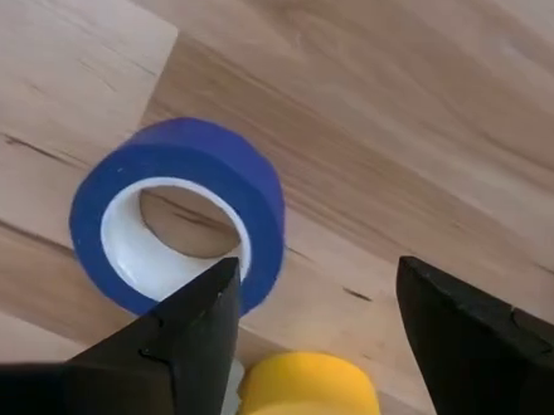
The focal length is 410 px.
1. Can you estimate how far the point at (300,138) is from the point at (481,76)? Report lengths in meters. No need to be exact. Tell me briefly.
About 0.06 meters, straight-line.
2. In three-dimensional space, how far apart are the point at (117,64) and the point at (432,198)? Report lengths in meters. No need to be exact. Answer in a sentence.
I'd say 0.11 meters.
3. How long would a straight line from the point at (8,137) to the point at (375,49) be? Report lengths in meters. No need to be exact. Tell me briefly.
Roughly 0.12 meters in a straight line.
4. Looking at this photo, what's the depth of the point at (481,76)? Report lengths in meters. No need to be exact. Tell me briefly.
Estimated at 0.12 meters.
